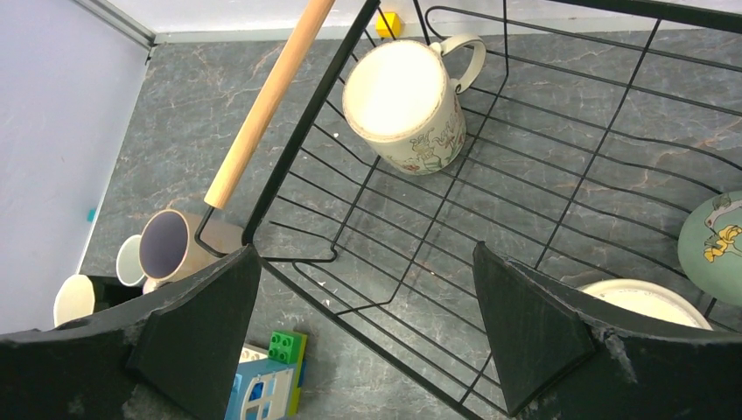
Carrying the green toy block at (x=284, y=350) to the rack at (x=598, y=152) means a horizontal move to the right in the frame.
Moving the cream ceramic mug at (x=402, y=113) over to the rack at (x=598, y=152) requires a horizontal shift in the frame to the right.
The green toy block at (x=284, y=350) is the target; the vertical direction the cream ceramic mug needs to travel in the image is down.
